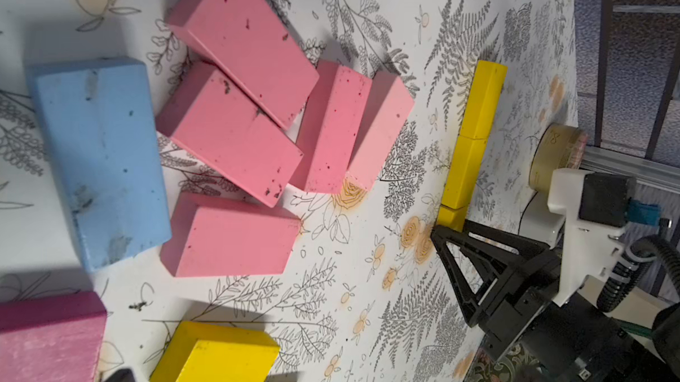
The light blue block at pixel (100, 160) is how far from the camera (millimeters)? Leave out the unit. 114
